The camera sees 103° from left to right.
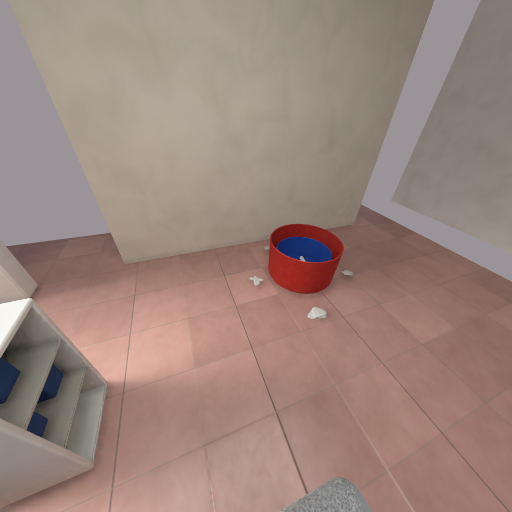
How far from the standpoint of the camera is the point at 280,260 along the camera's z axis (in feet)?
6.561

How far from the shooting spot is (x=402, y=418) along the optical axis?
4.228 ft

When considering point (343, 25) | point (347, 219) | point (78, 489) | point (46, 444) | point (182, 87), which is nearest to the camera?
point (46, 444)

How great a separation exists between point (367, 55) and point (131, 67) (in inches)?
86.53

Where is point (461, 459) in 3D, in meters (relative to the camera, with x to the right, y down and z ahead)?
(1.154, 1.142, 1.146)

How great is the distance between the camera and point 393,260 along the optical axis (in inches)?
104.21

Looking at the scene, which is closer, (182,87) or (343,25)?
(182,87)

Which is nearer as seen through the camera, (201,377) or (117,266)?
(201,377)

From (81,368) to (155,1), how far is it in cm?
241.3

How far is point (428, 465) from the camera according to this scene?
3.680 ft

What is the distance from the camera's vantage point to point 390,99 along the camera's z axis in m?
2.401

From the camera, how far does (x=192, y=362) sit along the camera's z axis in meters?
1.515

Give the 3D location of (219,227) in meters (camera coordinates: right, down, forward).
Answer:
(-0.457, -0.357, 2.555)

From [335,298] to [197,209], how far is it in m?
1.778

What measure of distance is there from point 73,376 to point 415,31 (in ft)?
13.385

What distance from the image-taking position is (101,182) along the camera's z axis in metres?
1.859

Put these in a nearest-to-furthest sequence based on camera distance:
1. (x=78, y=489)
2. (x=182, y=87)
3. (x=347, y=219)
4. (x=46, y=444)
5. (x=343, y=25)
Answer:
(x=46, y=444) → (x=78, y=489) → (x=182, y=87) → (x=343, y=25) → (x=347, y=219)

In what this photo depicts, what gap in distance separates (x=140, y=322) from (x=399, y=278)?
9.017 feet

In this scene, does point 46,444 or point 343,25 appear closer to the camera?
point 46,444

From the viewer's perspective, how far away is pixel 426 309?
2.010m

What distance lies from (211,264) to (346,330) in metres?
1.575

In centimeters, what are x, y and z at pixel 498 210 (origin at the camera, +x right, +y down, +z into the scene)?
(349.3, -65.5, 294.1)

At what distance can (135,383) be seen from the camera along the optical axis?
1.389 metres
